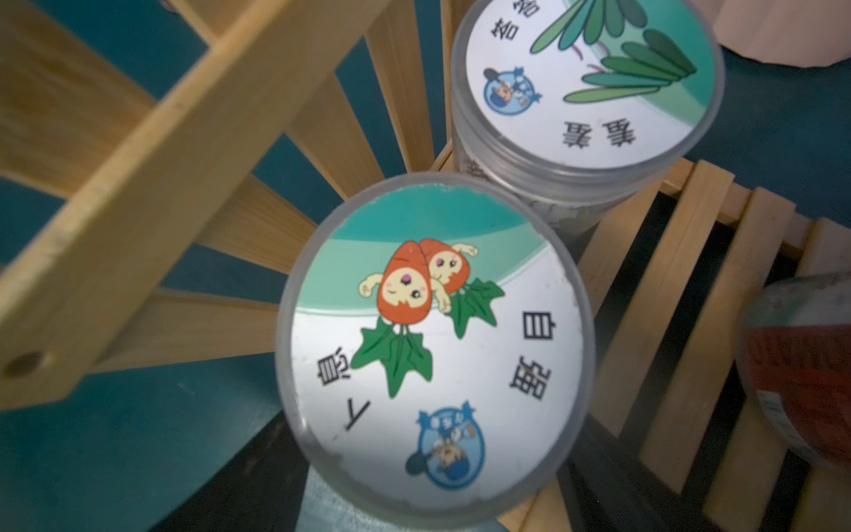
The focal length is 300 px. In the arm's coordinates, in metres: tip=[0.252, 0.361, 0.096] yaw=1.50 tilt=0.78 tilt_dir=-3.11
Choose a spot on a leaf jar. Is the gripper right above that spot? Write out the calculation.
Leaf jar: at (586, 82)
Going straight down, the gripper lands at: (427, 420)
Error right in the image ≈ 0.050 m
Error up in the image ≈ 0.093 m
Image right, in the arm's axes = (cos(yaw), sin(yaw)) = (cos(1.50), sin(1.50)) = (0.071, 0.997)
Image up, in the arm's axes = (-sin(yaw), cos(yaw)) = (-0.997, 0.071)
Move = error right · image right + error up · image up = 0.050 · (0.071, 0.997) + 0.093 · (-0.997, 0.071) = (-0.089, 0.056) m
Target = tip + move = (0.252, 0.361) + (-0.089, 0.056) = (0.163, 0.417) m
Length of the move = √((-0.089)² + 0.056²) = 0.105 m
Lined up (within 0.02 m)? 0.105 ≥ 0.02, so no
